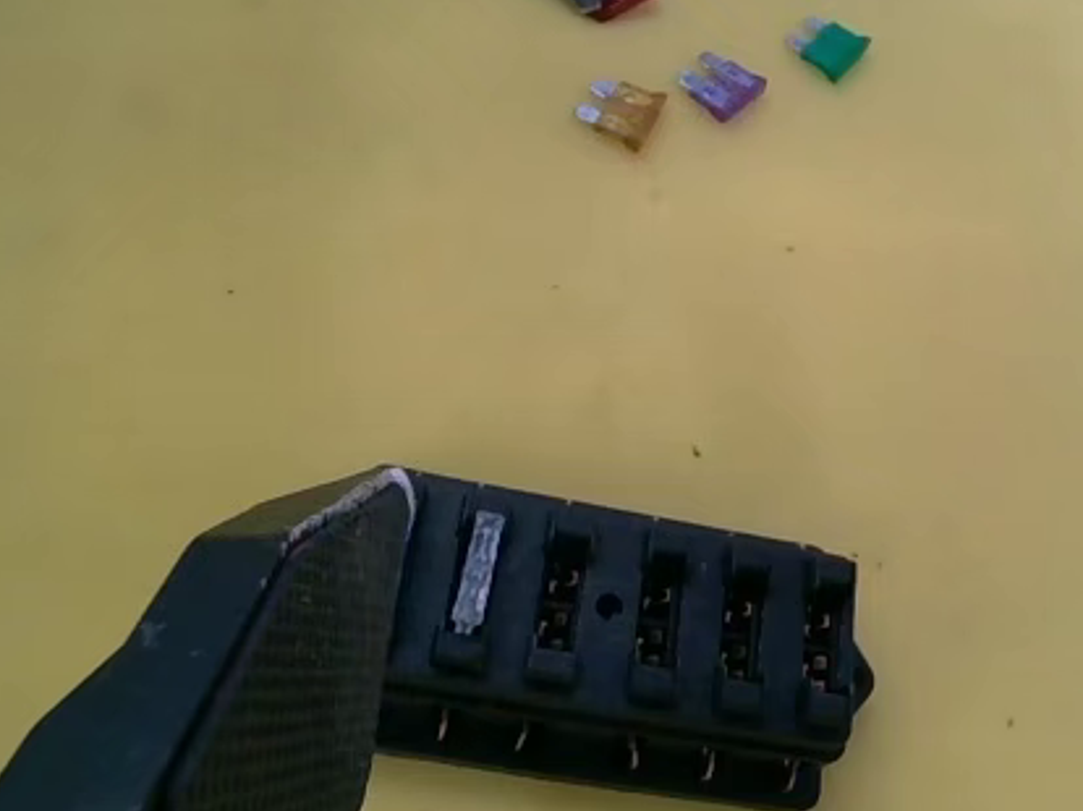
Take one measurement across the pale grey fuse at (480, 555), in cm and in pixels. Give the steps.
Actual size ≈ 2.0 cm
Endpoints: (463, 633), (490, 513)
Apparent size = √((490 - 463)² + (633 - 513)²) = 123 px
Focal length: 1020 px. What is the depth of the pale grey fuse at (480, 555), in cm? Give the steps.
Distance = focal length × actual size / apparent size = 1020 × 2.0 / 123 = 16.6 cm
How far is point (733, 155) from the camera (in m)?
0.256
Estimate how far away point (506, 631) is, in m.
0.170
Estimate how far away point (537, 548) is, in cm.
17.9
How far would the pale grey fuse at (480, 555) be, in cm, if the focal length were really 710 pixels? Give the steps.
Distance = focal length × actual size / apparent size = 710 × 2.0 / 123 = 11.5 cm
